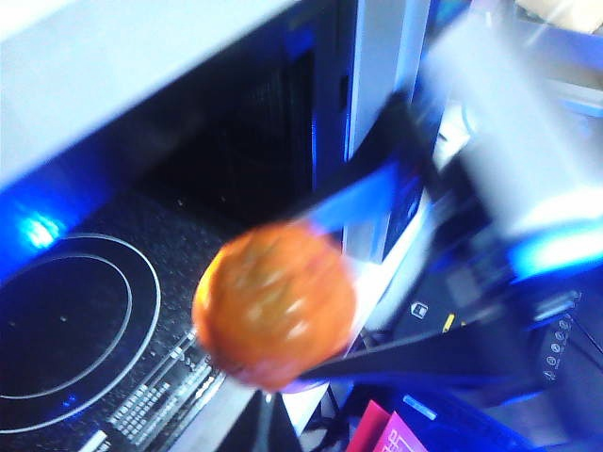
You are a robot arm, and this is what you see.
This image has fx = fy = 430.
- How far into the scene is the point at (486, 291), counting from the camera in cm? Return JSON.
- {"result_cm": 18.2}
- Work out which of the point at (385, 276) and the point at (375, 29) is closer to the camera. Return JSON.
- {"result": "point at (375, 29)"}
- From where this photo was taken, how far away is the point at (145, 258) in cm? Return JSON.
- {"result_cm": 35.2}
